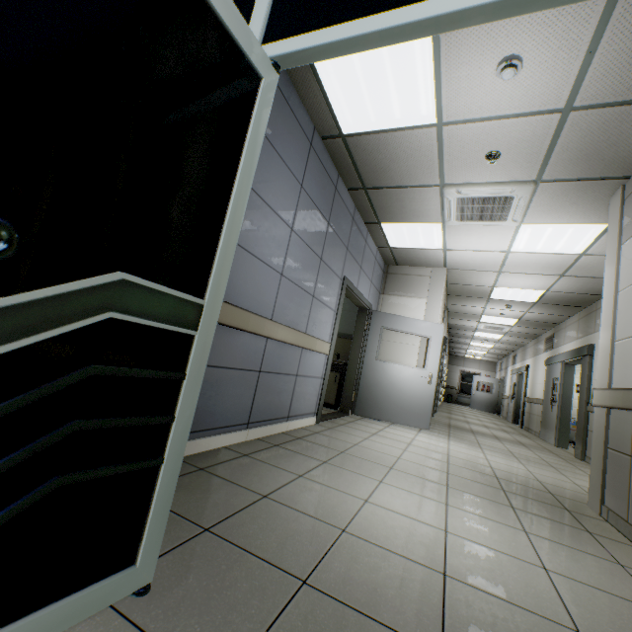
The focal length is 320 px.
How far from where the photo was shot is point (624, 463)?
2.63 m

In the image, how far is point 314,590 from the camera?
1191mm

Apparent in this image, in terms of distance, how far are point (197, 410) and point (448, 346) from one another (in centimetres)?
1815

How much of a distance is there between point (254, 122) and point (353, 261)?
3937 mm

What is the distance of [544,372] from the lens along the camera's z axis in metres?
9.84

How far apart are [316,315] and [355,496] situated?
228cm

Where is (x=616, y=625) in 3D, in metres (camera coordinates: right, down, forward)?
(1.29, 1.32, 1.35)

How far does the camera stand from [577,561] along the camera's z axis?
6.15ft

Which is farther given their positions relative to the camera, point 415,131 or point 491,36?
point 415,131

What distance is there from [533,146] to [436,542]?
11.5 ft

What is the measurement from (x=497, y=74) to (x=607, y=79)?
2.56 ft

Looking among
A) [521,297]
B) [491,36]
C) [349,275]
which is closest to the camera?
[491,36]

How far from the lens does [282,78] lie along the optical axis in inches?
109

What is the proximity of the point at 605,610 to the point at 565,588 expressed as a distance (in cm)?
15

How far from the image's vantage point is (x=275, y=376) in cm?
331

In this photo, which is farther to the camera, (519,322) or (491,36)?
(519,322)

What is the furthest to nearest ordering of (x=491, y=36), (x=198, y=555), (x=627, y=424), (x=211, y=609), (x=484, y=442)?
1. (x=484, y=442)
2. (x=627, y=424)
3. (x=491, y=36)
4. (x=198, y=555)
5. (x=211, y=609)

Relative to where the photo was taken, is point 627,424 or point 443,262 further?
point 443,262

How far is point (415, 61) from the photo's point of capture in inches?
98.2

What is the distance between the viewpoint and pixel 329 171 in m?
3.87

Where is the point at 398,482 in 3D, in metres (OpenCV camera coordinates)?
(0.69, 1.39, 2.64)

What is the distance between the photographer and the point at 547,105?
2.62 meters

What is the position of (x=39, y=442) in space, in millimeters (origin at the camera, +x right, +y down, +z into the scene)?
(-655, 300, 748)
